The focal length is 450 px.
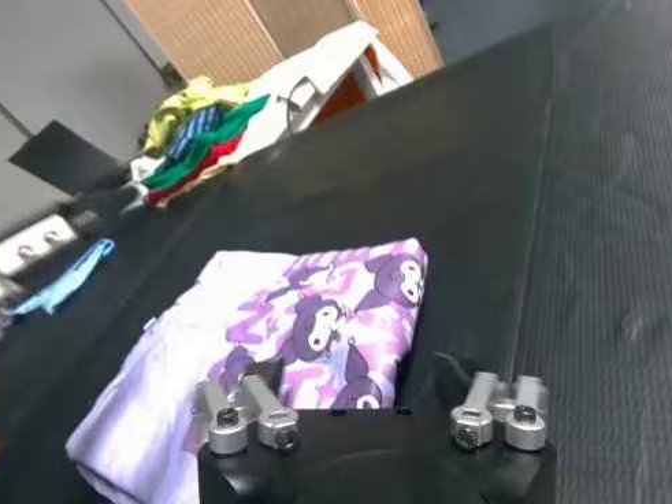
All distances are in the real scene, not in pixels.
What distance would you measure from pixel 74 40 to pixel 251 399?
4.422 m

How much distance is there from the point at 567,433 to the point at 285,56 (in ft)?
8.082

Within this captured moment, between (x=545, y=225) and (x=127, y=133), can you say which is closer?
(x=545, y=225)

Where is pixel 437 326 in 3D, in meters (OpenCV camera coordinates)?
(0.058, 0.043, 0.257)

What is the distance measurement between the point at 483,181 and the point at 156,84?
442.5cm

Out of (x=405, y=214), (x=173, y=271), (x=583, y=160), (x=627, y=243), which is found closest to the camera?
(x=627, y=243)

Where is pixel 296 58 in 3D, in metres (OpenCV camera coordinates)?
(-0.107, -0.519, 1.217)

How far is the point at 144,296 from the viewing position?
1.892 feet

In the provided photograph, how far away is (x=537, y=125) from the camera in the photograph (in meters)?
0.343

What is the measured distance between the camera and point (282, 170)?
612 mm

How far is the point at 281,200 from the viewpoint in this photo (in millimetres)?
538

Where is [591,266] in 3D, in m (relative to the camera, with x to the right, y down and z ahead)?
(0.129, 0.007, 0.225)

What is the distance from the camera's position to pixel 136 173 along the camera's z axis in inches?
51.17

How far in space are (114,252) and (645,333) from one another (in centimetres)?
85.5

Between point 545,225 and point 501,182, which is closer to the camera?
point 545,225

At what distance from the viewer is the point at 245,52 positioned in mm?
2326

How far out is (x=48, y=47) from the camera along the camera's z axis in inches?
137.95

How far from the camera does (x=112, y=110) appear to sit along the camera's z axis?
150.55 inches

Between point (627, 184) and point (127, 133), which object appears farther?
point (127, 133)

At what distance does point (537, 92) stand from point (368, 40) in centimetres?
82.4

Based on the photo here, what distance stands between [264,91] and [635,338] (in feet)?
3.547

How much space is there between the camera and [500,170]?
0.329 m

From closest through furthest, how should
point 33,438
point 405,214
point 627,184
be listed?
point 627,184 → point 405,214 → point 33,438
